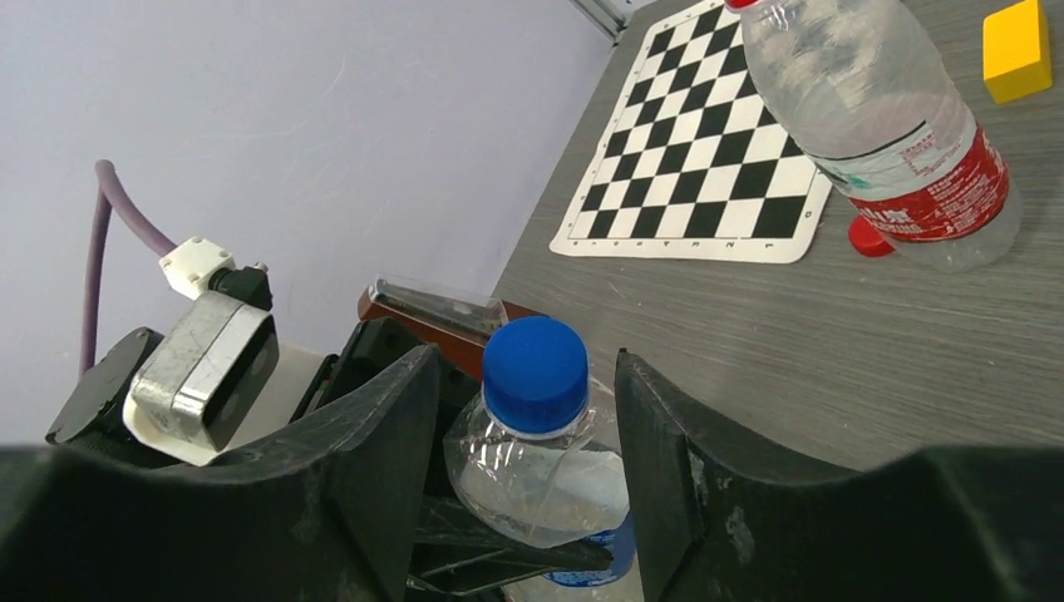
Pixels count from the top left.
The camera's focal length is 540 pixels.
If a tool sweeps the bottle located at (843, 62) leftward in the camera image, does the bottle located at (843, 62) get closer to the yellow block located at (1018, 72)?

No

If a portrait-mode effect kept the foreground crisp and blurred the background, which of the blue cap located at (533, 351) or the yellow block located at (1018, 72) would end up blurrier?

The yellow block

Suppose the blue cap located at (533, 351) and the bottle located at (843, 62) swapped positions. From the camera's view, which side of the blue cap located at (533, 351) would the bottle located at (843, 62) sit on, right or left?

Left

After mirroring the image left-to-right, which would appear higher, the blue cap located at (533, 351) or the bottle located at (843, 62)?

The bottle

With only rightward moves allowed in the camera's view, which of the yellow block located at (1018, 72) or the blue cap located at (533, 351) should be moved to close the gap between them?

The blue cap

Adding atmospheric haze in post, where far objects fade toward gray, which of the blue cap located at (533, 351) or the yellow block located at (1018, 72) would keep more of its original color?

The blue cap

